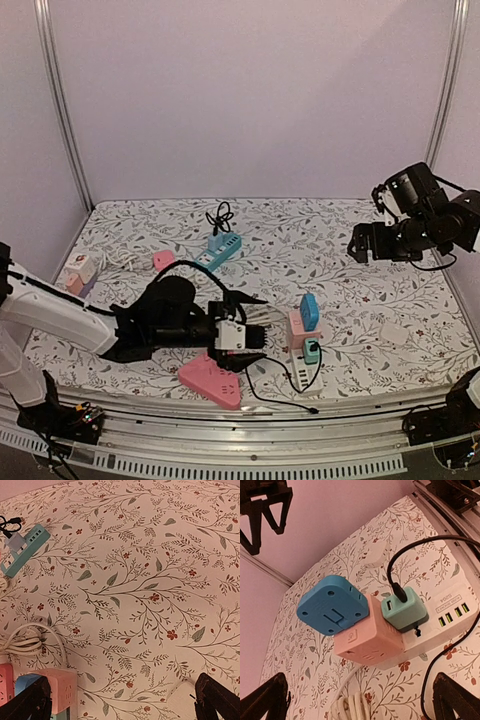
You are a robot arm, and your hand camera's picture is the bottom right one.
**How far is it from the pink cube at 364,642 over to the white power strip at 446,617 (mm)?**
I get 96 mm.

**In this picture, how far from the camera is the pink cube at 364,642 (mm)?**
About 161 mm from the camera.

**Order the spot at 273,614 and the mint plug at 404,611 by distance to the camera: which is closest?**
The closer one is the mint plug at 404,611.

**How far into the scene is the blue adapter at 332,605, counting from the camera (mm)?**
About 158 mm from the camera.

